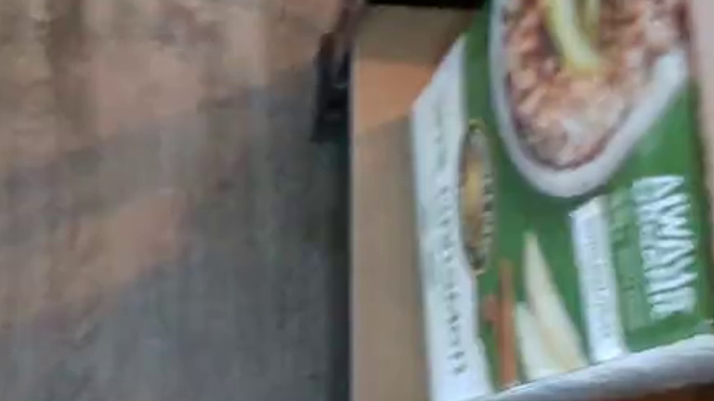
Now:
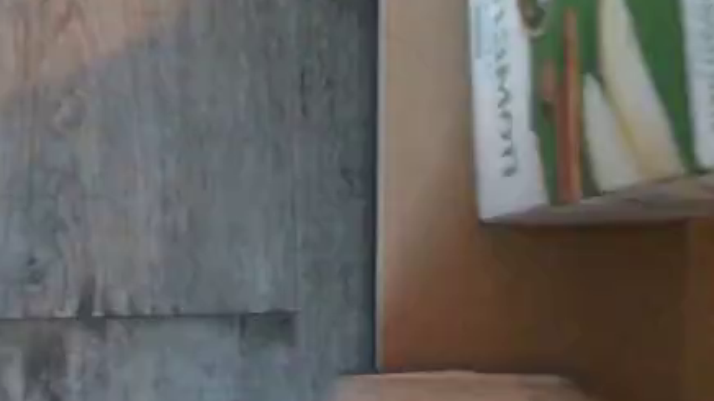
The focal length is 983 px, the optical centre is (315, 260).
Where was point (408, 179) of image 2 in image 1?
[377, 380]
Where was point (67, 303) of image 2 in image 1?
out of view
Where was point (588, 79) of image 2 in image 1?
[519, 306]
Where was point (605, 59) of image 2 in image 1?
[530, 294]
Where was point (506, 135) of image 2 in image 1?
[456, 342]
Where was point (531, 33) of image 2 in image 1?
[474, 272]
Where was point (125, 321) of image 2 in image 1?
out of view
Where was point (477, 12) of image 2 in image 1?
[429, 255]
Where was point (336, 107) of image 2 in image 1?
[307, 325]
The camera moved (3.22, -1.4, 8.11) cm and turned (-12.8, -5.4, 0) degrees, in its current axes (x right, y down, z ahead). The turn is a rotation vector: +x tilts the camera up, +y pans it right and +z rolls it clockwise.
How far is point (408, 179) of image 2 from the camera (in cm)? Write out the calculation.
In image 1: (377, 380)
Lens distortion: small
Without the rotation = (377, 380) rotated by (12.8, 5.4, 0) degrees = (471, 159)
Disparity in x = 471 − 408 = 63 px
Pixels from centre = 471 − 315 = 156 px
Depth = (focal length × move right − pixels from centre × move ahead) / disparity = (983 × 3.22 − 156 × 8.11) / 63 = (3165.26 − 1265.16) / 63 = 1900.1 / 63 = 30.2 cm
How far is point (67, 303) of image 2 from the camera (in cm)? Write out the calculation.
In image 1: out of view, so can't triangulate
Estimated depth ≈ 37.6 cm
